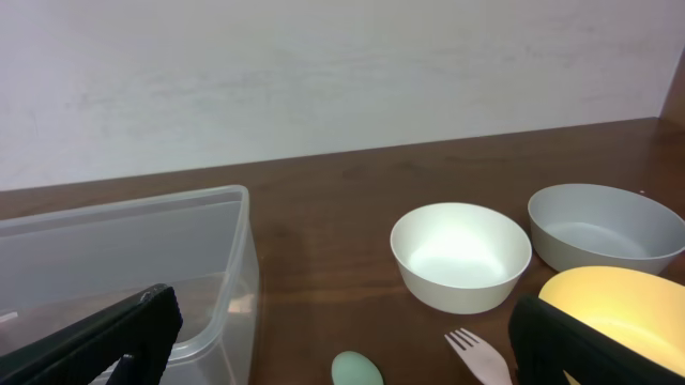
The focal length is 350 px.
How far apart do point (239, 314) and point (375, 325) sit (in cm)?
11.7

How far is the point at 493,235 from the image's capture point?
0.342m

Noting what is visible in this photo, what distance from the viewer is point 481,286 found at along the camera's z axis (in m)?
0.318

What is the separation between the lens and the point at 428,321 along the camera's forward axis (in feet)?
0.961

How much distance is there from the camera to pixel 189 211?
0.314 m

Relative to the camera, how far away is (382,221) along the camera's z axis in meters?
0.428

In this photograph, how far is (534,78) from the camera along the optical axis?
22.13 inches

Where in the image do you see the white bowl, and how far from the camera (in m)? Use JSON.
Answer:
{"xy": [460, 255], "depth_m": 0.356}

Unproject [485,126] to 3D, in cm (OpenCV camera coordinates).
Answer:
(25.4, -11.2, 60.2)

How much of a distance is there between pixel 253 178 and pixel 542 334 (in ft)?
1.752

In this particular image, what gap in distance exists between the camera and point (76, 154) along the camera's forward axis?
1.970 ft

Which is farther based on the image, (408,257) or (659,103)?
(659,103)

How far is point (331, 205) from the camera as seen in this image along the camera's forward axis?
47.4cm

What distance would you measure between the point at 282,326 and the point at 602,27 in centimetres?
62.6

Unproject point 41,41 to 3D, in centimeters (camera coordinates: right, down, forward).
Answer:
(-44.2, -22.2, 51.0)

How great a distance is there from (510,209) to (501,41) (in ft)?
0.922

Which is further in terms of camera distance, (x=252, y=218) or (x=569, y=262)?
(x=252, y=218)

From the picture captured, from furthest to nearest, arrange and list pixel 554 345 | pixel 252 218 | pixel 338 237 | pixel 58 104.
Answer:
1. pixel 58 104
2. pixel 252 218
3. pixel 338 237
4. pixel 554 345
